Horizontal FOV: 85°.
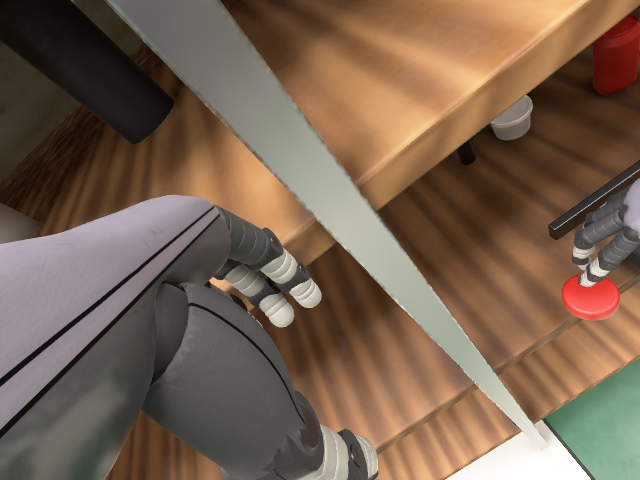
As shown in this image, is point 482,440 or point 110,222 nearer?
point 110,222

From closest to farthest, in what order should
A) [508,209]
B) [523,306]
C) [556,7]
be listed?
1. [556,7]
2. [523,306]
3. [508,209]

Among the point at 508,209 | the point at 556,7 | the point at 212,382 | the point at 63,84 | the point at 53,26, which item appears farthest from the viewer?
the point at 508,209

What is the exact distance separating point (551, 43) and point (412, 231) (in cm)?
48.4

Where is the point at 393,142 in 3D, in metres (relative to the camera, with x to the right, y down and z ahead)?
(0.042, -0.055, 0.199)

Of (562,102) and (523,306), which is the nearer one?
(523,306)

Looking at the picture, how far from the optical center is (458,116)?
194mm

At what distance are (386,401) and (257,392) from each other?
50.3cm

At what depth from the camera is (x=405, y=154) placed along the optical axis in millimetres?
197

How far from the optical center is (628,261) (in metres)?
0.45

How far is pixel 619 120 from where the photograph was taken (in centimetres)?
55.5

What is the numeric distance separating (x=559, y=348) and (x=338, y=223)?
833 millimetres

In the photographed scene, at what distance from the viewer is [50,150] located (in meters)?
0.94

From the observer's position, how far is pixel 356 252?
0.23m

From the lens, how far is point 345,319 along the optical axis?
63.7cm

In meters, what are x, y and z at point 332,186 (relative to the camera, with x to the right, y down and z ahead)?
(0.007, -0.029, 0.187)

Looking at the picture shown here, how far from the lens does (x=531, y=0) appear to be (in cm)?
20.0

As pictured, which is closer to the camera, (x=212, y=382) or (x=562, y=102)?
(x=212, y=382)

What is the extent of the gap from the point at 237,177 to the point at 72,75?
30.6 centimetres

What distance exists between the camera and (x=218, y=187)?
0.29m

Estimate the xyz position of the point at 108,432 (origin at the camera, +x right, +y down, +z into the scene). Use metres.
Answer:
(-0.032, 0.029, 0.053)

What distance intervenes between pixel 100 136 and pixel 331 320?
562 millimetres

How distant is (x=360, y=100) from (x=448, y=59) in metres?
0.06
